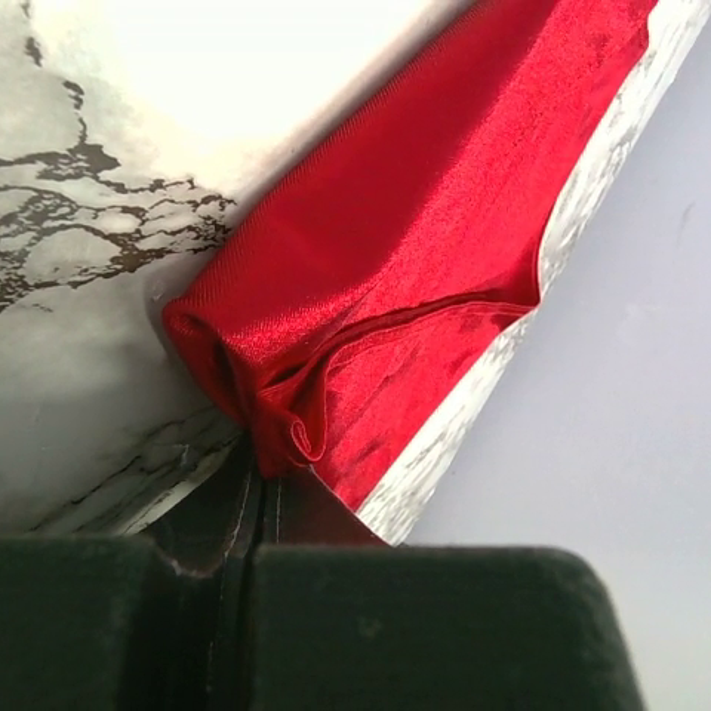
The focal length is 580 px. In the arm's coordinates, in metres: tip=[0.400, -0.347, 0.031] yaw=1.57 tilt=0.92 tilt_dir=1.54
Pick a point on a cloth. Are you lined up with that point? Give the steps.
Cloth: at (379, 267)
Spot straight below the gripper: (240, 414)
Gap right in the picture ≈ 0.024 m
Gap up in the picture ≈ 0.047 m
Picture right, in the arm's axes = (cos(yaw), sin(yaw)) = (cos(1.57), sin(1.57)) = (0.001, 1.000)
Picture up, in the arm's axes = (-sin(yaw), cos(yaw)) = (-1.000, 0.001)
Move = gap right × picture right + gap up × picture up = 0.024 × (0.001, 1.000) + 0.047 × (-1.000, 0.001) = (-0.047, 0.024) m
New position = tip + move = (0.400, -0.347) + (-0.047, 0.024) = (0.353, -0.323) m
Distance to move = √((-0.047)² + 0.024²) = 0.053 m
Lined up (within 0.02 m)? 0.053 ≥ 0.02, so no
